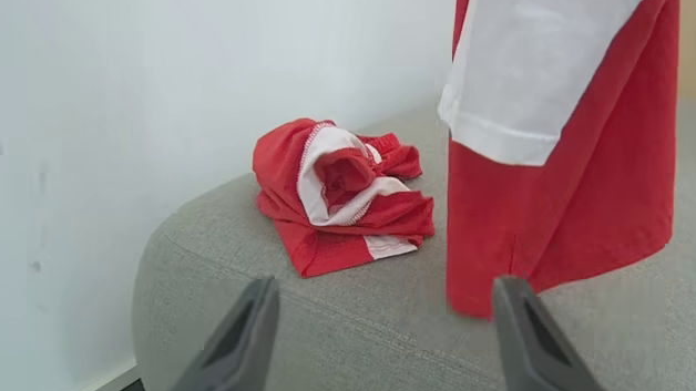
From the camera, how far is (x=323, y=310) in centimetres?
42.6

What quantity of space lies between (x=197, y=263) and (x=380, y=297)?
0.177 meters

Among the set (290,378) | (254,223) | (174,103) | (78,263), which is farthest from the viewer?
(174,103)

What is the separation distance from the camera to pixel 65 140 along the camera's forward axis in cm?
58.2

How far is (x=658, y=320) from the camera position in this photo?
0.389m

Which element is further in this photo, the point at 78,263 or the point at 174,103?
the point at 174,103

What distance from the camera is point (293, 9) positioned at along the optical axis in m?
0.811

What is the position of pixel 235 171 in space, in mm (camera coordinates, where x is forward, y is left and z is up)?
(793, 158, 33)

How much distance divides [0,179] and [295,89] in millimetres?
435

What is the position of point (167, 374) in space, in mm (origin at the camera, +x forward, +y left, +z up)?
(520, 178, -177)

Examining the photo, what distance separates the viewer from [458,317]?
393 mm

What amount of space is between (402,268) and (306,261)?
3.20 inches

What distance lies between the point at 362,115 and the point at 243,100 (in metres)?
0.305

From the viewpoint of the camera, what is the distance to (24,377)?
0.584 m

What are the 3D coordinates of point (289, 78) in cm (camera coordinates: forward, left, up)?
(83.8, 8.3, 17.3)

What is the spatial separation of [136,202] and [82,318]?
6.00 inches

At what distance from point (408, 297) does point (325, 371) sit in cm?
8.9

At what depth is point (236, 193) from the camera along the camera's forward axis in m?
0.568

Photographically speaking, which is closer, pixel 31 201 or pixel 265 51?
pixel 31 201

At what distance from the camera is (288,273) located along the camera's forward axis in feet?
1.492

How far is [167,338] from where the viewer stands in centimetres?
50.9

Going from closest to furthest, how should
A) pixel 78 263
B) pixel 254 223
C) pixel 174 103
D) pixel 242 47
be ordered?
pixel 254 223 → pixel 78 263 → pixel 174 103 → pixel 242 47

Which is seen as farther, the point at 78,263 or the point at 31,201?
the point at 78,263
